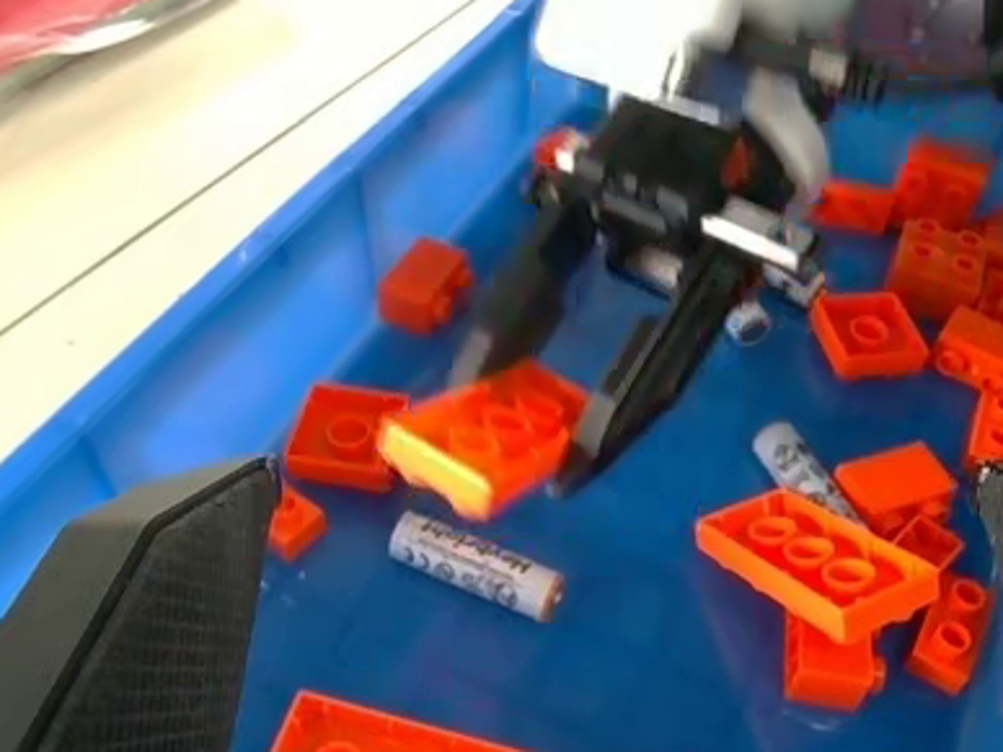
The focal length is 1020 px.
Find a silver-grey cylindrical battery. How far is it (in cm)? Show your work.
Location: (451, 554)
Endpoints: (393, 530), (559, 601)
Apparent span = sqrt((559 - 393)^2 + (601 - 530)^2) = 181 px
True span: about 4.8 cm
Distance from the camera = focal length * true span / apparent span = 1020 * 4.8 / 181 = 27.0 cm
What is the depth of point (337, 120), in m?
0.428
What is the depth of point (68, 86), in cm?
43.1
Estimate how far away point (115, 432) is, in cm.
23.6
